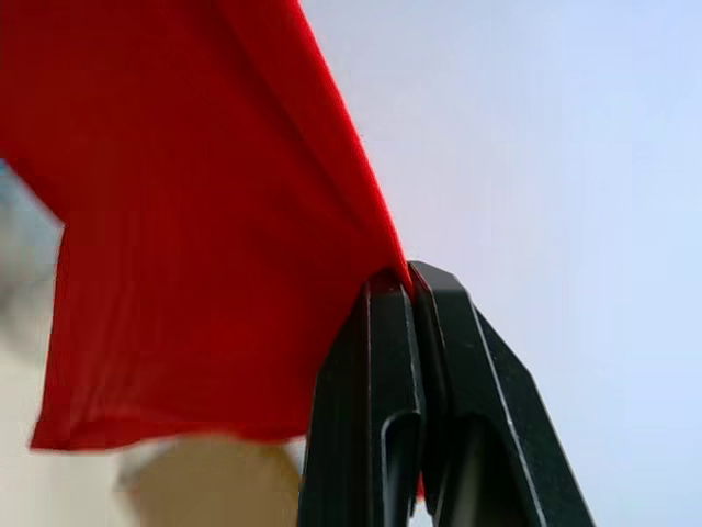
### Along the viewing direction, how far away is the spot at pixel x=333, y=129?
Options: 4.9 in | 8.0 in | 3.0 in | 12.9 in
3.0 in

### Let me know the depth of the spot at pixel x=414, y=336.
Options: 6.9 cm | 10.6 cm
6.9 cm

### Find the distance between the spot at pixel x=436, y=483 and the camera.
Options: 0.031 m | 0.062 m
0.062 m

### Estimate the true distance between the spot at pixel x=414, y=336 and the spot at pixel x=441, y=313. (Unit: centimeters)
0.6 cm

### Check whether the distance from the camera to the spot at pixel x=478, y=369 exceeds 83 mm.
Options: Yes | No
No

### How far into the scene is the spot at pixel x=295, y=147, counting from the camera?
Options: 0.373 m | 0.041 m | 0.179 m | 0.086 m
0.086 m

